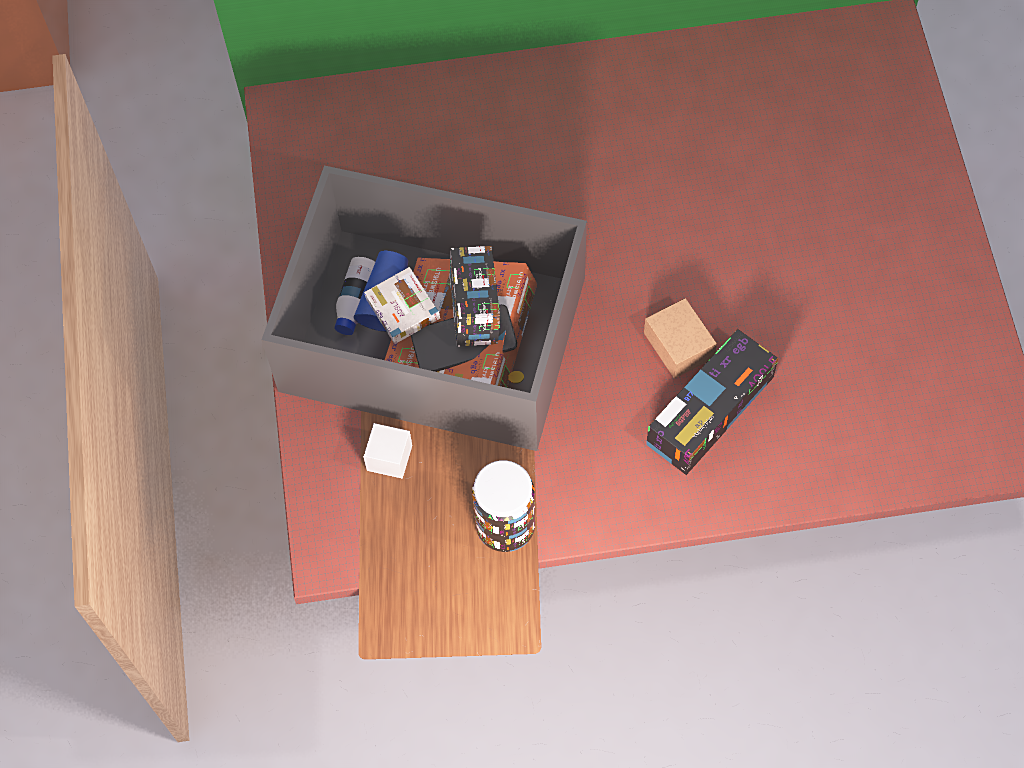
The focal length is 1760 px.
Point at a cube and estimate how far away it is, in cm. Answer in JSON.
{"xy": [388, 450], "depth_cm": 253.0}
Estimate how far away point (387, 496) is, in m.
2.557
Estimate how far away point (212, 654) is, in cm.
308.4
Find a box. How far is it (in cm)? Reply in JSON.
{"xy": [679, 338], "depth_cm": 260.5}
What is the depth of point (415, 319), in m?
2.535
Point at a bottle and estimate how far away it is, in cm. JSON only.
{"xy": [352, 293], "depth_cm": 264.9}
